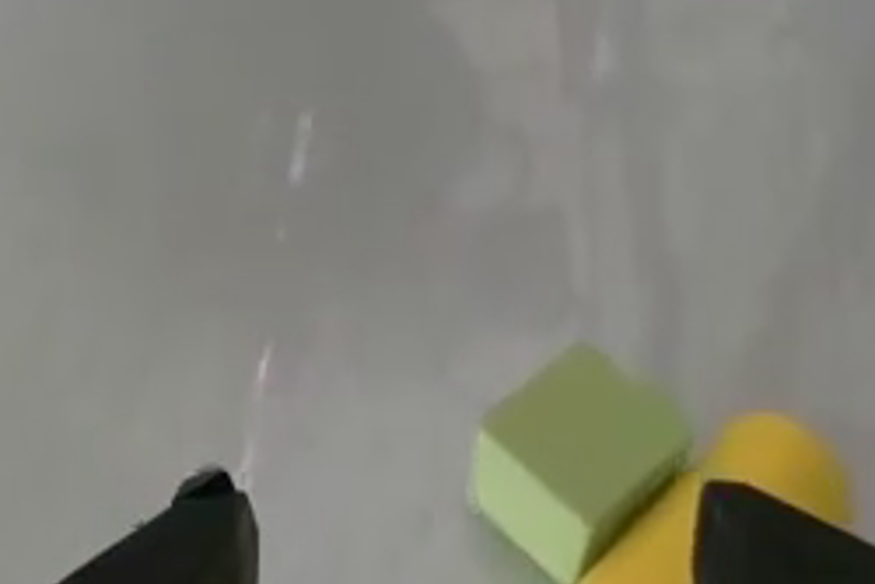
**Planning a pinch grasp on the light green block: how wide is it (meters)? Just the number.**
0.039

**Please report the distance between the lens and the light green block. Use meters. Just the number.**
0.214

